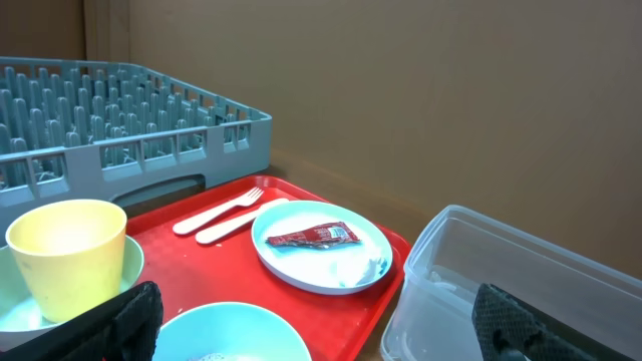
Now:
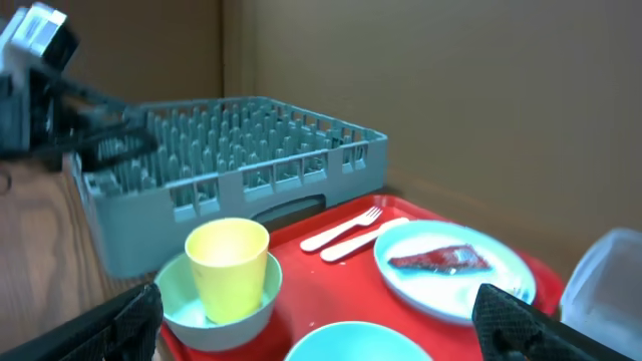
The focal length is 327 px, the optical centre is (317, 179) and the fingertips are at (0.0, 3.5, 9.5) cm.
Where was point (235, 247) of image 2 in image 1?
[81, 232]
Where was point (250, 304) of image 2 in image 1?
[104, 295]
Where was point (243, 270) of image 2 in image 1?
[91, 257]
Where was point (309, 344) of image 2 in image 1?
[172, 330]
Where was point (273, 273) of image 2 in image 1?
[133, 259]
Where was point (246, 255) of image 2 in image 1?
[95, 241]
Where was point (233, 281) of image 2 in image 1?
[77, 271]
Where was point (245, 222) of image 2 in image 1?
[97, 203]
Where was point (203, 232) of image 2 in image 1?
[33, 217]
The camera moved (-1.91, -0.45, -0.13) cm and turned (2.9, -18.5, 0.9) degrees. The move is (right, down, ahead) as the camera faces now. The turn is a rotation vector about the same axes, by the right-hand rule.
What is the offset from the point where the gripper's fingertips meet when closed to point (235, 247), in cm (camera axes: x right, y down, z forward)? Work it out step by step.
Match in image 1: (81, 232)
Lens distortion: small
Corrected for the turn = (81, 232) rotated by (-2.9, 18.5, -0.9) degrees = (215, 242)
Disparity in x = 215 - 235 = -20 px
Pixels from centre = 215 - 317 = -102 px
Depth = (focal length * move right - pixels from centre * move ahead) / disparity = (327 * (-1.91) - (-102) * (-0.13)) / (-20) = (-624.57 - 13.26) / (-20) = -637.83 / (-20) = 31.9 cm
Right of the camera = (x - centre x) * depth / focal length = (235 - 317) * 31.9 / 327 = -8.0 cm
Down from the camera = (y - centre y) * depth / focal length = (247 - 179) * 31.9 / 327 = 6.6 cm
Offset = (right, down, depth) - fingertips = (-8.0, 6.6, 31.9) - (0.0, 3.5, 9.5) = (-8.0, 3.1, 22.4) cm
Would the fingertips close on that exact spot? no
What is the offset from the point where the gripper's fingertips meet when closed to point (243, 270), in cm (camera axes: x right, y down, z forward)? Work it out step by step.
Match in image 1: (91, 257)
Lens distortion: small, but the point shifts too little to triangulate reliably
Estimated depth ~ 27.3 cm
Right of the camera = (x - centre x) * depth / focal length = (243 - 317) * 27.3 / 327 = -6.2 cm
Down from the camera = (y - centre y) * depth / focal length = (270 - 179) * 27.3 / 327 = 7.6 cm
Offset = (right, down, depth) - fingertips = (-6.2, 7.6, 27.3) - (0.0, 3.5, 9.5) = (-6.2, 4.1, 17.8) cm
Would the fingertips close on that exact spot? no
